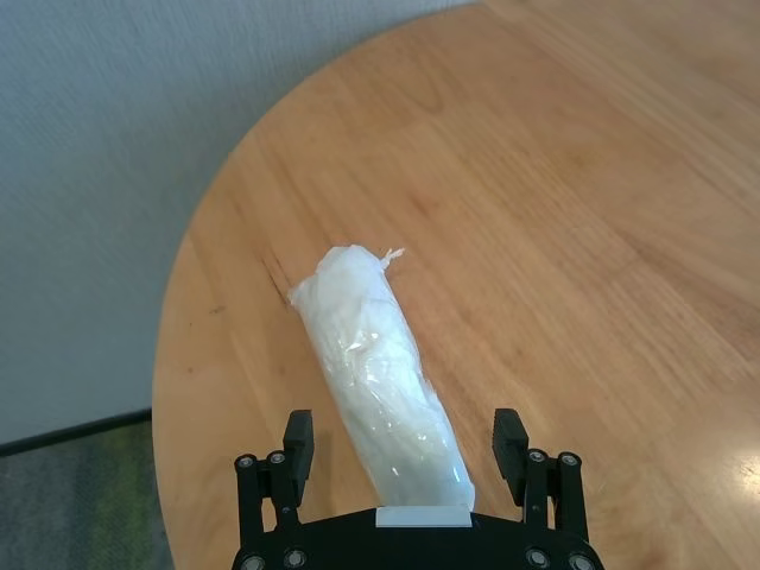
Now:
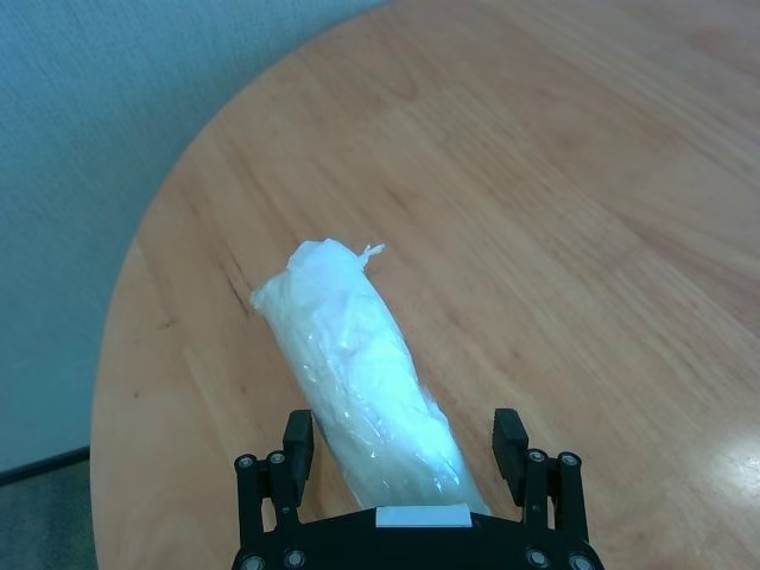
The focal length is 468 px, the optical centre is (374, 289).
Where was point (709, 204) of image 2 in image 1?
[703, 225]
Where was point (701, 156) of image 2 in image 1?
[700, 179]
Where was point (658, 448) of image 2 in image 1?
[637, 438]
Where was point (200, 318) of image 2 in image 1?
[244, 307]
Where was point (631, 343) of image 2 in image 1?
[621, 347]
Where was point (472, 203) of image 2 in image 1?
[487, 214]
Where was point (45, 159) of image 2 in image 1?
[96, 151]
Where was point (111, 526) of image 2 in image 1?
[170, 478]
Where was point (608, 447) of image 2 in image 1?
[594, 435]
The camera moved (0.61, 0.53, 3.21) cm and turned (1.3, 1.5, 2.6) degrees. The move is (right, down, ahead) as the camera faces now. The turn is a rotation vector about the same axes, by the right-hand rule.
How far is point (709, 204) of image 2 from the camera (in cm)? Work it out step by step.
In image 1: (703, 225)
Lens distortion: small
Corrected for the turn = (703, 225) rotated by (-1.3, -1.5, -2.6) degrees = (681, 223)
Disparity in x = 681 − 709 = -28 px
Pixels from centre = 681 − 374 = 307 px
Depth = (focal length × move right − pixels from centre × move ahead) / disparity = (468 × 0.61 − 307 × 3.21) / (-28) = (285.48 − 985.47) / (-28) = -699.99 / (-28) = 25.0 cm
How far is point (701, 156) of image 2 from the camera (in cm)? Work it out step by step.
In image 1: (700, 179)
Lens distortion: small
Corrected for the turn = (700, 179) rotated by (-1.3, -1.5, -2.6) degrees = (676, 178)
Disparity in x = 676 − 701 = -25 px
Pixels from centre = 676 − 374 = 302 px
Depth = (focal length × move right − pixels from centre × move ahead) / disparity = (468 × 0.61 − 302 × 3.21) / (-25) = (285.48 − 969.42) / (-25) = -683.94 / (-25) = 27.4 cm
